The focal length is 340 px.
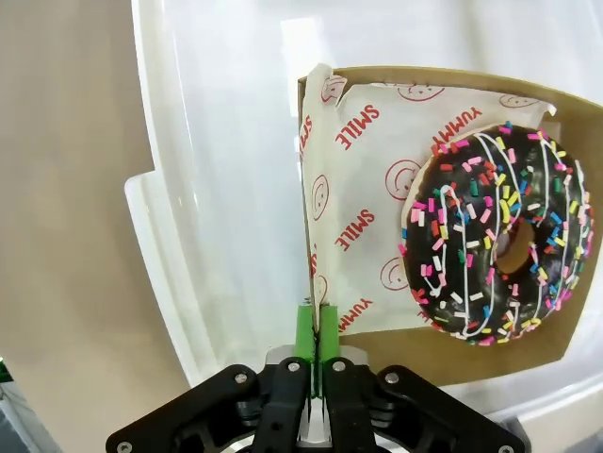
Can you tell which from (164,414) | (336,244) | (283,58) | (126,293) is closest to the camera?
(164,414)

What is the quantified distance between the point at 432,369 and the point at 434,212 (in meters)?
0.080

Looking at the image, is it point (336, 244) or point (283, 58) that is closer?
point (283, 58)

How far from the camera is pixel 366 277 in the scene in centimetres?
15.4

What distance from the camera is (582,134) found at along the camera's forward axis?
111 millimetres

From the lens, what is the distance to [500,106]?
121 mm

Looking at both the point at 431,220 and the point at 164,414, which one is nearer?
the point at 164,414

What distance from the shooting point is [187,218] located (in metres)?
0.142

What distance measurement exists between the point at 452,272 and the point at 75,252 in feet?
0.651

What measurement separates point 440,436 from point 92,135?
0.199 meters

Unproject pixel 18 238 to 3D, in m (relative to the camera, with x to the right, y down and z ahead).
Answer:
(-0.194, 0.002, 0.175)

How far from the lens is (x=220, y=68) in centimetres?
13.2

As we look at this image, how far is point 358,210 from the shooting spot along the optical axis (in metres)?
0.144

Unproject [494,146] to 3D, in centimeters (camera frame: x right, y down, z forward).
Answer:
(6.9, -3.2, 10.6)

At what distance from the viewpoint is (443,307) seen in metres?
0.120

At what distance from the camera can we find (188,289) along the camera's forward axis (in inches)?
5.70

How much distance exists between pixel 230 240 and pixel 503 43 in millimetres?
157
